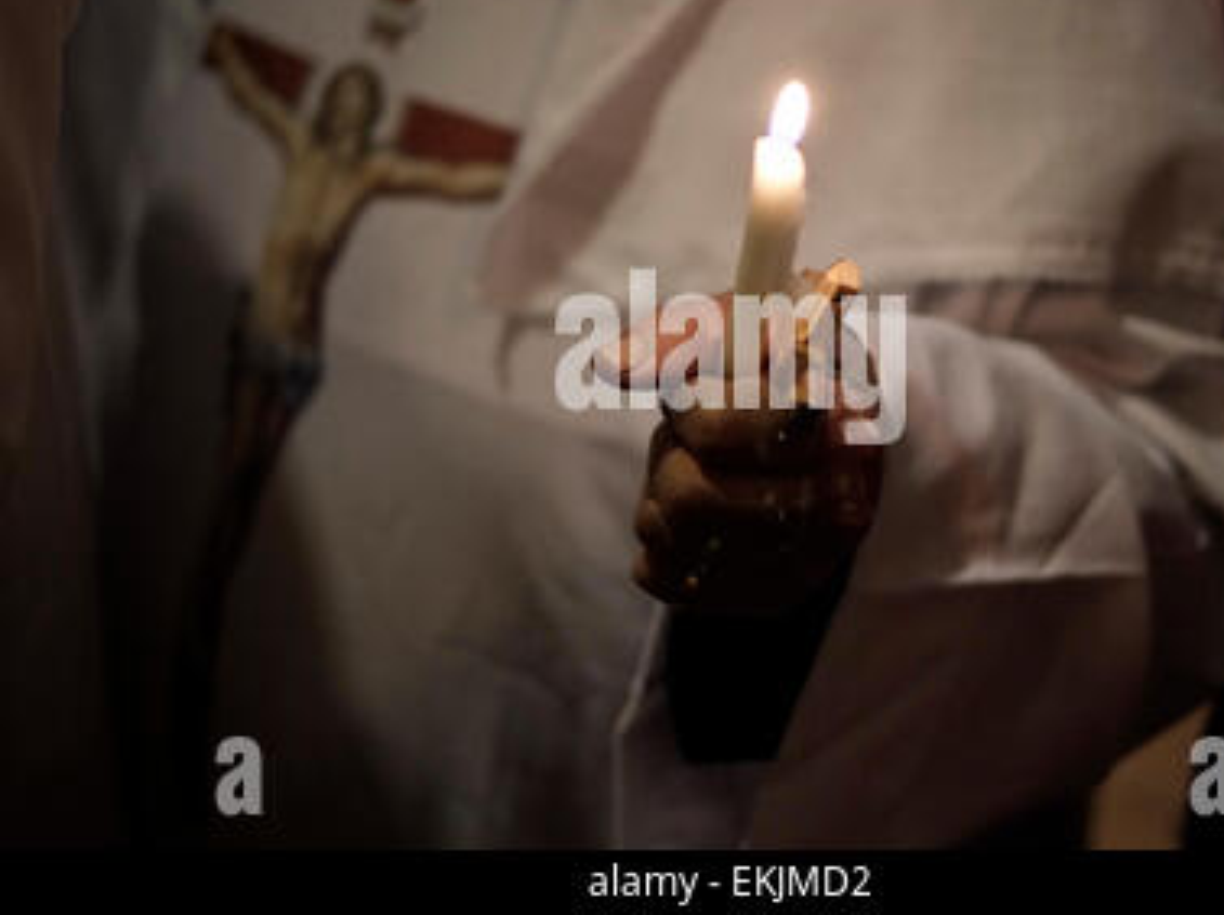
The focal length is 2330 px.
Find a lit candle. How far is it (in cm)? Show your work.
Position in the image: (774, 199)
Edge pixels: (761, 293), (793, 82)
Span in the image = √((793 − 761)² + (293 − 82)²) = 213 px
True span ≈ 6.5 cm
Depth = focal length × true span ÷ span in the image = 2330 × 6.5 ÷ 213 = 71.1 cm
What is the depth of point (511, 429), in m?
1.04
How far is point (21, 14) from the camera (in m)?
0.81
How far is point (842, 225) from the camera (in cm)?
95.8
